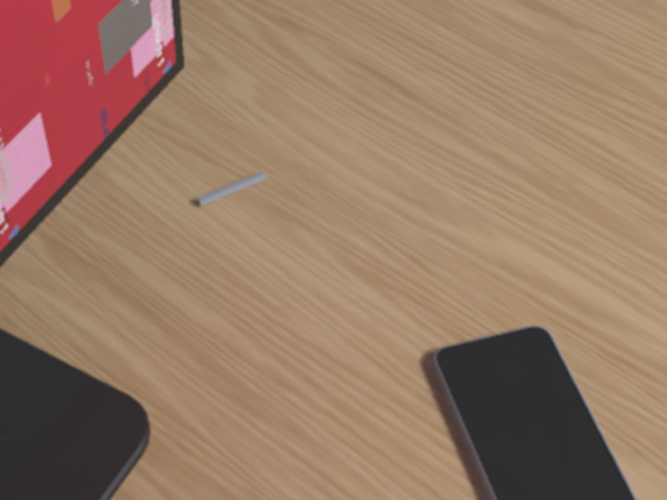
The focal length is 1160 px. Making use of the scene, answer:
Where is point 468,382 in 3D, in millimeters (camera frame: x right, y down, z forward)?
(77, 76, 670)

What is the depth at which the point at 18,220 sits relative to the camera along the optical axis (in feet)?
1.892

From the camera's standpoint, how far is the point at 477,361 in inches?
26.74

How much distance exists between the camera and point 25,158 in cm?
56.0

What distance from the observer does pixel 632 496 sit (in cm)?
63.0

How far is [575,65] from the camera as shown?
2.805 ft

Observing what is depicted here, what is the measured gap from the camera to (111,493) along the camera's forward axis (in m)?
0.618

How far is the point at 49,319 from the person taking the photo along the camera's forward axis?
27.32 inches

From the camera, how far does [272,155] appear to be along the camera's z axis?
78.6cm

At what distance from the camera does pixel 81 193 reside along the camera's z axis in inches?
29.82

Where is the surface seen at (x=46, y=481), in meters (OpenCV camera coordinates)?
(-0.154, 0.124, 0.616)
